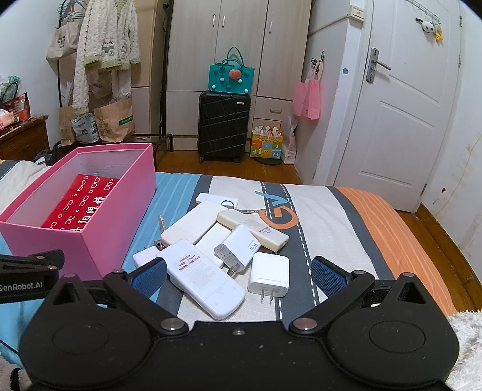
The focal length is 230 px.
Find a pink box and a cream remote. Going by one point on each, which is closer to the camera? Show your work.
Pink box: at (94, 250), depth ≈ 21.7 cm
Cream remote: at (270, 238), depth ≈ 33.9 cm
Compare the depths: 21.7 < 33.9
Answer: pink box
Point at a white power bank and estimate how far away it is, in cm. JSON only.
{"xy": [191, 270], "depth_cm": 26.8}
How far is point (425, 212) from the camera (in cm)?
132.0
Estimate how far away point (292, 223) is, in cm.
41.2
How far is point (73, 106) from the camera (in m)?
1.009
